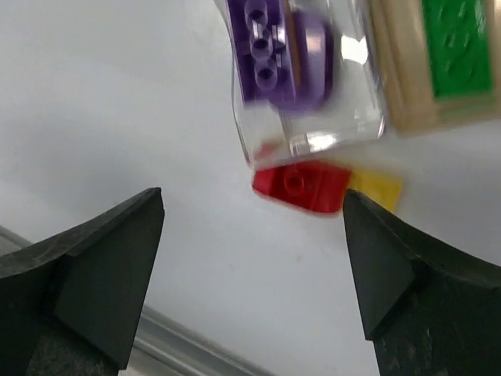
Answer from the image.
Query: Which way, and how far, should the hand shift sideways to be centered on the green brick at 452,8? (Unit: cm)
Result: About 11.0 cm right, I think.
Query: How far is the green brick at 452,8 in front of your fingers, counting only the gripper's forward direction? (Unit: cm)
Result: About 12.1 cm, forward only.
